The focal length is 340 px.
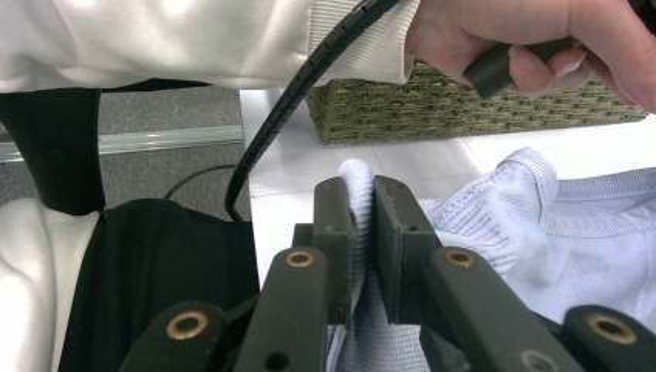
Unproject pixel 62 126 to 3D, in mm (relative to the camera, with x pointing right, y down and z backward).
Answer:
(-260, -58, -327)

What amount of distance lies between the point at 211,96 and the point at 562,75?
1.42 meters

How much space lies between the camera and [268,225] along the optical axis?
8.95 inches

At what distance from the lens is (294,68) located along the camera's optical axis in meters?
0.20

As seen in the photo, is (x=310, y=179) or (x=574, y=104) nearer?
(x=310, y=179)

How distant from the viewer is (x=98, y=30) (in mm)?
177

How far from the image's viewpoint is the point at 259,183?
0.25 meters

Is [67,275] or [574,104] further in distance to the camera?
[574,104]

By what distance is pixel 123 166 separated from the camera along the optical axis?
1.11m

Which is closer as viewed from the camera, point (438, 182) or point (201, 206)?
point (438, 182)

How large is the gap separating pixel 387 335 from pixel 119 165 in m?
1.25

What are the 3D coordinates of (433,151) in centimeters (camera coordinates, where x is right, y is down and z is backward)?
(9.4, -3.0, -29.7)

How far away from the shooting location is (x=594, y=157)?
12.53 inches

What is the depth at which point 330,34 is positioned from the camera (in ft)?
0.53

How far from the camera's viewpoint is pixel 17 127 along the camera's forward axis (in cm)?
31.8

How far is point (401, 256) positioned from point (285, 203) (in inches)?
6.73

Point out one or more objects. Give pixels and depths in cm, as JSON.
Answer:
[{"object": "white sleeve", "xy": [192, 37], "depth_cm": 18.1}]

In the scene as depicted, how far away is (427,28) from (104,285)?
0.27 metres
